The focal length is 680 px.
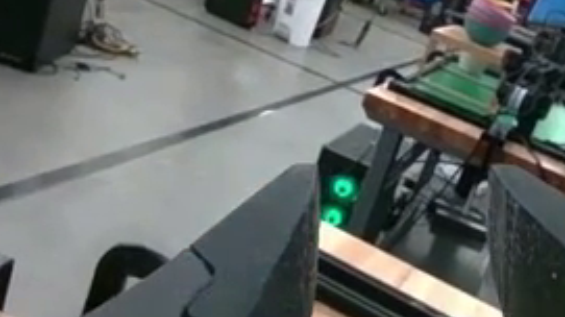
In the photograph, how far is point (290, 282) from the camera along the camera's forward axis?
81 mm

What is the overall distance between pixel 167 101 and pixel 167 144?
1.804 feet

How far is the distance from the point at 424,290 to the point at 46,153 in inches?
88.07

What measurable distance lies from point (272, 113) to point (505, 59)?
2116 mm

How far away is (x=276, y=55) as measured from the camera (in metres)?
5.182

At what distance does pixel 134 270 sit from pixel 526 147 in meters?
1.258

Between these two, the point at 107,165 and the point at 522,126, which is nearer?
the point at 522,126

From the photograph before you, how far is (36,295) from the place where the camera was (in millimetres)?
2030

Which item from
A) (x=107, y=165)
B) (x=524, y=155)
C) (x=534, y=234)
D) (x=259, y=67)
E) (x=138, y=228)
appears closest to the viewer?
(x=534, y=234)

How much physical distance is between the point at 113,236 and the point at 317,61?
3.166 meters

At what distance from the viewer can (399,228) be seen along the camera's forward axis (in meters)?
2.520

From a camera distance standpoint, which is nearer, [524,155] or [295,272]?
[295,272]

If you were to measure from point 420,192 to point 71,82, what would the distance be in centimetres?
188.0

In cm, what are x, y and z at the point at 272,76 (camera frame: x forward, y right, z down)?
(466.0, -6.2, -57.3)

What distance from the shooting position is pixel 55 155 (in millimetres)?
2799

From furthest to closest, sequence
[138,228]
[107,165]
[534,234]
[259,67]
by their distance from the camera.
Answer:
[259,67] → [107,165] → [138,228] → [534,234]

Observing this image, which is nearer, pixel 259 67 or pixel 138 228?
pixel 138 228

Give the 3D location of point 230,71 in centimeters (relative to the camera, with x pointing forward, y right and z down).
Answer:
(448.0, -33.3, -57.7)

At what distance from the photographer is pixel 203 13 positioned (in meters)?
5.536

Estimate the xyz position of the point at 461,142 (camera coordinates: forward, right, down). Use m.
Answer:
(1.658, 0.449, -0.039)

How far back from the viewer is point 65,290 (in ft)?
6.795

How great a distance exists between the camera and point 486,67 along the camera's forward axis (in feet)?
7.055

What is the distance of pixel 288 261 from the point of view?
0.256 feet
